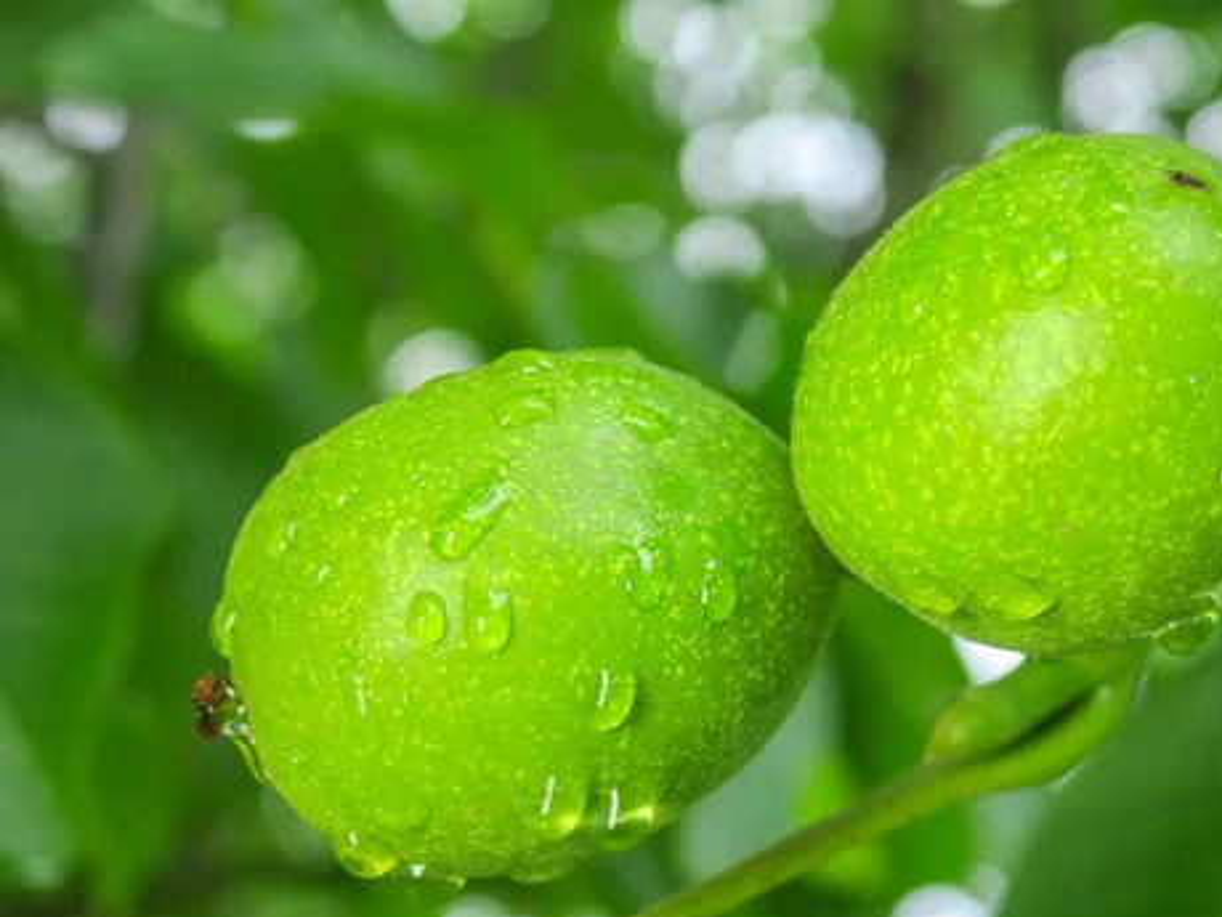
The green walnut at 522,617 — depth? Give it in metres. That's 0.213 m.
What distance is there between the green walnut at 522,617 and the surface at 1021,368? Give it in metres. ~0.044 m
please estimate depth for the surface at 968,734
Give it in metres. Approximately 0.220 m.
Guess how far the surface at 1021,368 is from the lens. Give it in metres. That's 0.201 m.
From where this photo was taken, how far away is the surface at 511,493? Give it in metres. Somewhere near 0.216 m.
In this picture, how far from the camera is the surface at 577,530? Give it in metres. That's 0.216 m.
